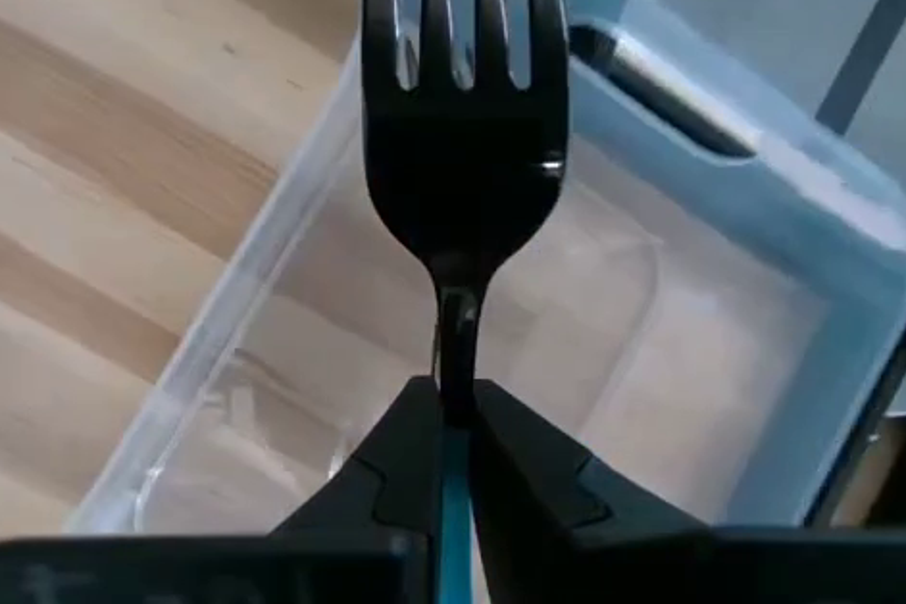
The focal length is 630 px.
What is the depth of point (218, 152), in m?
0.193
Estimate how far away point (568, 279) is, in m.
0.213
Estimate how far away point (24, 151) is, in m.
0.184
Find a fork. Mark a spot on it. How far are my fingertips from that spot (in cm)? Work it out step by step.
Where the fingertips would meet: at (459, 403), depth: about 10.9 cm
Fork: at (462, 141), depth: about 9.4 cm
Forward = object depth - fingertip depth = 9.4 - 10.9 = -1.5 cm
Right of the fingertips: about -0.1 cm
Down from the fingertips: about -4.2 cm
Distance = sqrt(forward^2 + right^2 + down^2) = sqrt((-1.5)^2 + (-0.1)^2 + (-4.2)^2) = 4.5 cm
